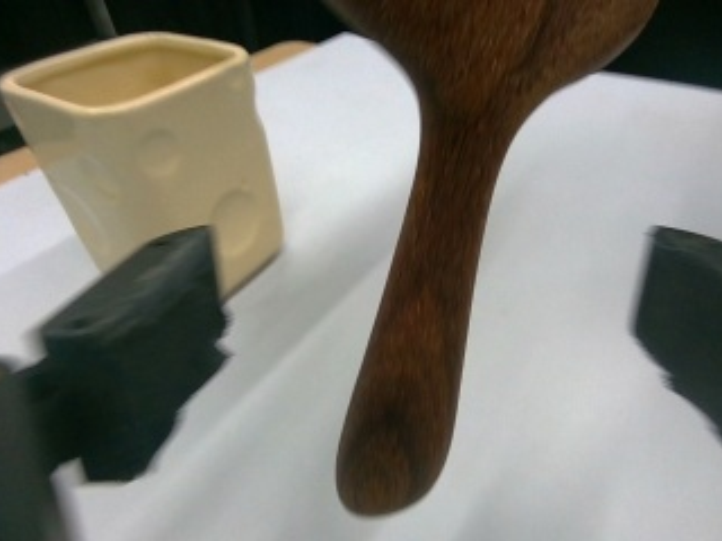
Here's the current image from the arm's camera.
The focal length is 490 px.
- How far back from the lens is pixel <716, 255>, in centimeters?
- The camera is 7.4 centimeters from pixel <716, 255>.
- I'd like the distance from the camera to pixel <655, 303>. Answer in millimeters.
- That's 84 millimeters.
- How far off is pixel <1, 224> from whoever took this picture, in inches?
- 13.1 inches from the camera.
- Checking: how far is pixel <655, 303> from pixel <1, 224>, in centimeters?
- Best guess: 38.2 centimeters.
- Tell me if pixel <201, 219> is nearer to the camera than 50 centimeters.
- Yes.
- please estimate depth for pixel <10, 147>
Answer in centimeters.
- 153.3 centimeters from the camera.
